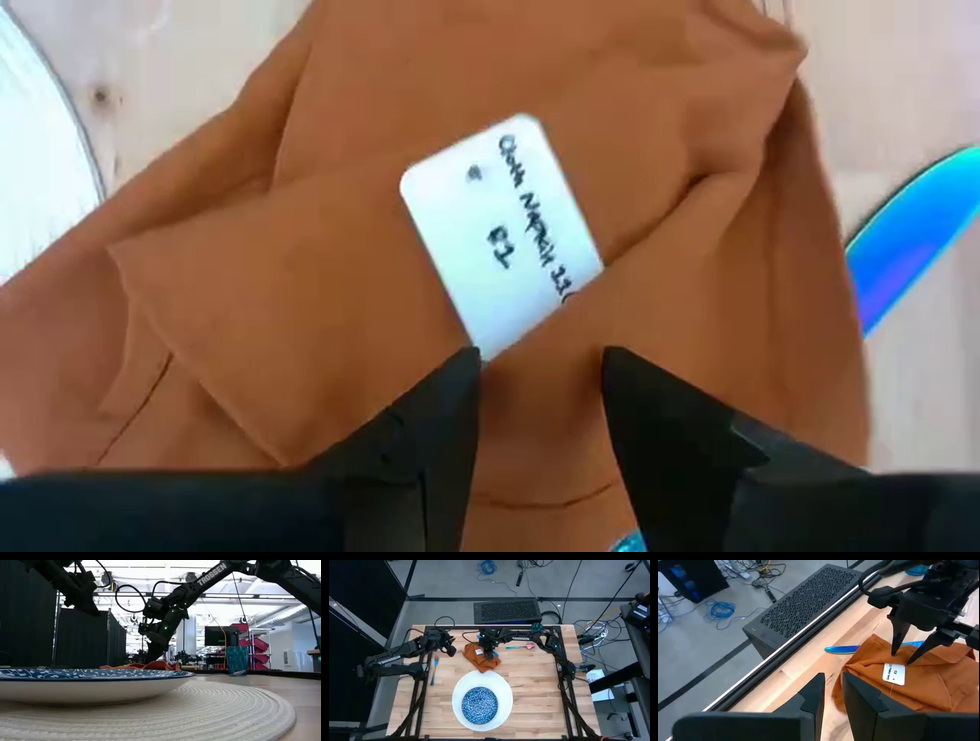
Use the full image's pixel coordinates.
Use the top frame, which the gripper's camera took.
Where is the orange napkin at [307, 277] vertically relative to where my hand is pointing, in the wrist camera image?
0.6 in up
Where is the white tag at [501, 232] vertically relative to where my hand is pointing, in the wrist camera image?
1.0 in up
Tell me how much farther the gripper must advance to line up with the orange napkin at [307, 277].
0.5 in
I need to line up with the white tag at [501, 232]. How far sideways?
0.3 in to the left
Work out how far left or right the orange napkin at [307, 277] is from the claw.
2.1 in to the left
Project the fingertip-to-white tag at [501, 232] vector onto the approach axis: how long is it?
0.7 in
